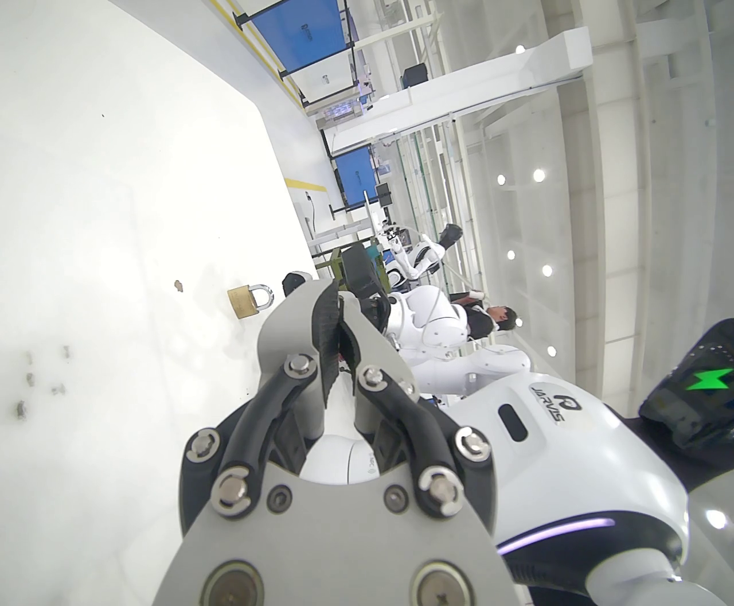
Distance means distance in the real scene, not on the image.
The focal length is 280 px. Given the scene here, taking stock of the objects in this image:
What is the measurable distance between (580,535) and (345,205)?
5.598 metres

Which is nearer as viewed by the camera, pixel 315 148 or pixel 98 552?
pixel 98 552

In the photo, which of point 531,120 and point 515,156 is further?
point 515,156

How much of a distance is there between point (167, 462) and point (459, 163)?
6226 mm

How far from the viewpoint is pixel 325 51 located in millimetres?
3566

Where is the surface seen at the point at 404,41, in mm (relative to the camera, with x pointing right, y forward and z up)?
(1021, 4607, 4728)

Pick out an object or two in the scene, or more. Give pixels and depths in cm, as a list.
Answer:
- small brass padlock [248,298]: 39.3 cm

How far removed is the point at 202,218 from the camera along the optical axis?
1.257 feet

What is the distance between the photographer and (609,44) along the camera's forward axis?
2372 millimetres

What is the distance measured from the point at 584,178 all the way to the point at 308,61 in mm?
4001

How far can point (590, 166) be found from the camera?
313.6cm

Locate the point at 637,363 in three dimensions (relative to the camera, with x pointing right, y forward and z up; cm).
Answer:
(391.0, 341.8, -76.6)

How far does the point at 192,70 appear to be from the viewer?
0.439m

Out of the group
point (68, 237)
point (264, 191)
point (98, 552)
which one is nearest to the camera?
point (98, 552)

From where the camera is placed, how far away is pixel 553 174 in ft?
12.240

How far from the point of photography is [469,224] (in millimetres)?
5591

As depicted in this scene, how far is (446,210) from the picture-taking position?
5673 mm

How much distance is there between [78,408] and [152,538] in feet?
0.398
